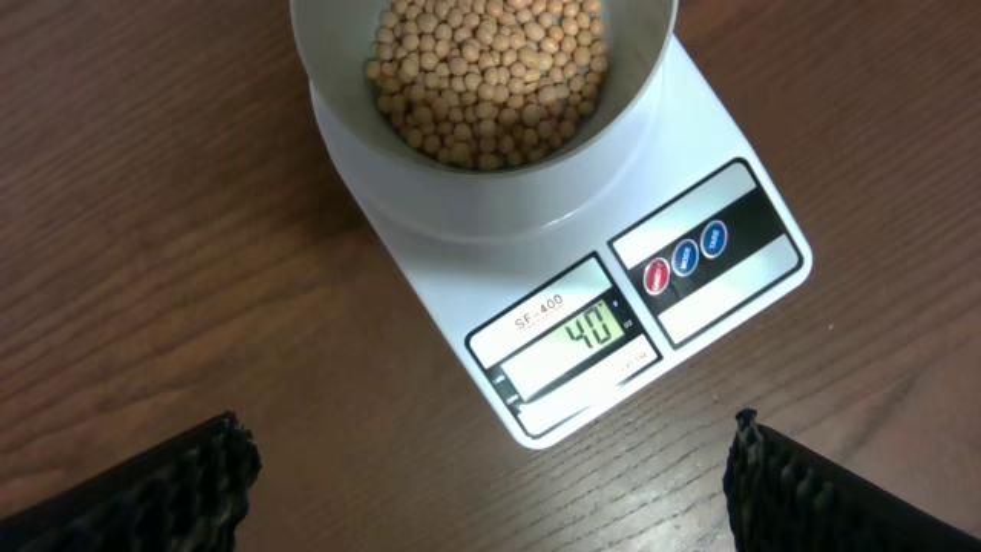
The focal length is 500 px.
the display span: 51 mm
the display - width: 17 mm
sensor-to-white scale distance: 211 mm
